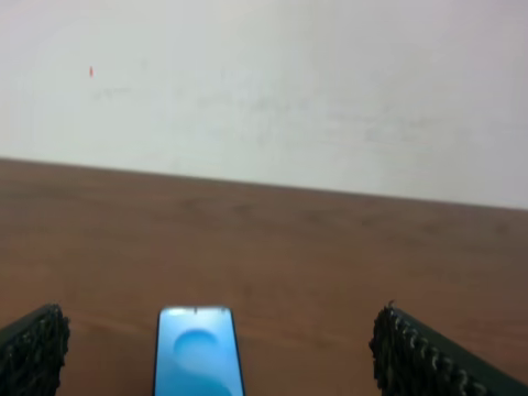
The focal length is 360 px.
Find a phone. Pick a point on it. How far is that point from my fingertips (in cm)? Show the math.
Where the fingertips would meet: at (220, 325), depth ≈ 9.5 cm
Phone: at (197, 361), depth ≈ 31.8 cm
Ahead = object depth − fingertip depth = 31.8 − 9.5 = 22.3 cm
Right of the fingertips ≈ -2.3 cm
Down from the fingertips ≈ 11.2 cm
Distance = √(ahead² + right² + down²) = √(22.3² + (-2.3)² + 11.2²) = 25.1 cm
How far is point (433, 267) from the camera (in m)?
0.49
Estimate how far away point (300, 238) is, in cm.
52.4
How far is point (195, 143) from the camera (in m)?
0.63
